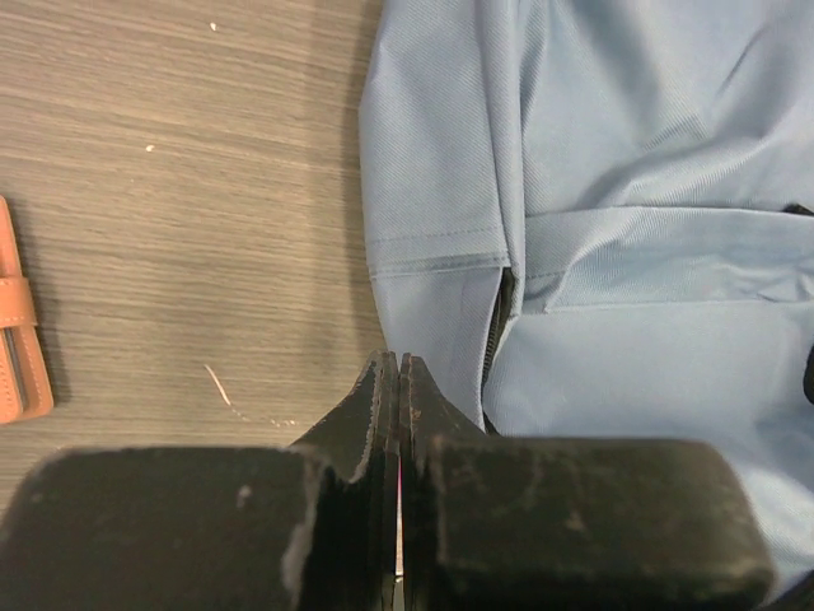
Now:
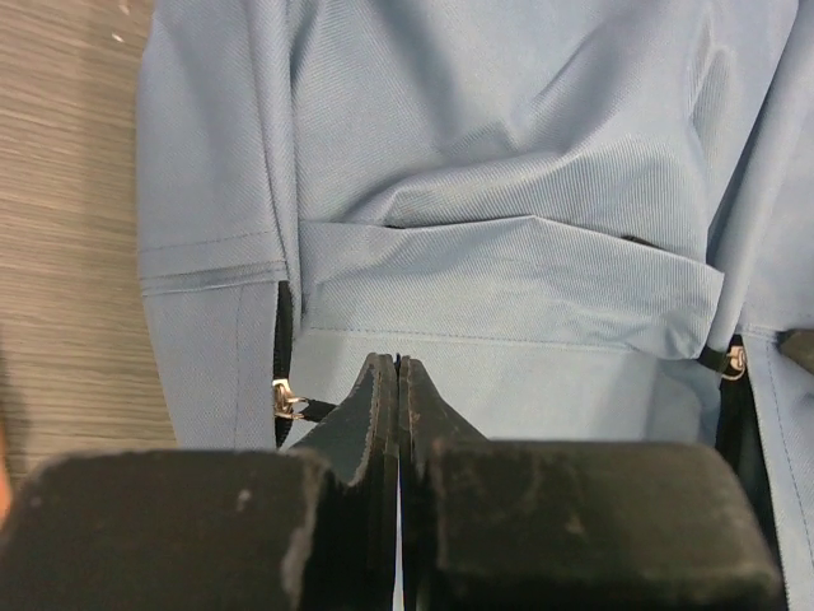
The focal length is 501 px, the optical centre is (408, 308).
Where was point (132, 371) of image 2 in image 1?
[148, 257]
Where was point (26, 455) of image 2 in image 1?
[57, 331]
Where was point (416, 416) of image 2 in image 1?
on the gripper
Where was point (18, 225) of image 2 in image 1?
[41, 122]
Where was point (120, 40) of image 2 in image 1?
out of view
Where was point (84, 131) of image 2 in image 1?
[95, 34]
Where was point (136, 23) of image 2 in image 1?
out of view
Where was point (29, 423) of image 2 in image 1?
[59, 302]
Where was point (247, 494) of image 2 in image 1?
on the gripper
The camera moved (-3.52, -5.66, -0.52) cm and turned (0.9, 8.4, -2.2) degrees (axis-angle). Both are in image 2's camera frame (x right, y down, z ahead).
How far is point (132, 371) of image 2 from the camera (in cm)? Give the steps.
In image 1: (148, 257)
Lens distortion: small
Corrected for the turn = (148, 257) rotated by (-0.9, -8.4, 2.2) degrees = (49, 248)
Parallax in y = 248 - 371 = -123 px
Pixels from centre = 248 - 308 = -60 px
Depth = (focal length * move down - pixels from centre * move ahead) / parallax = (501 * (-5.66) - (-60) * (-0.52)) / (-123) = (-2835.66 - 31.2) / (-123) = -2866.86 / (-123) = 23.3 cm
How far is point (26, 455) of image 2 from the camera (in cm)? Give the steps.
In image 1: (57, 331)
Lens distortion: small
Corrected for the turn = (57, 331) rotated by (-0.9, -8.4, 2.2) degrees = (-67, 326)
Parallax in y = 326 - 455 = -129 px
Pixels from centre = 326 - 308 = 18 px
Depth = (focal length * move down - pixels from centre * move ahead) / parallax = (501 * (-5.66) - 18 * (-0.52)) / (-129) = (-2835.66 - (-9.36)) / (-129) = -2826.3 / (-129) = 21.9 cm
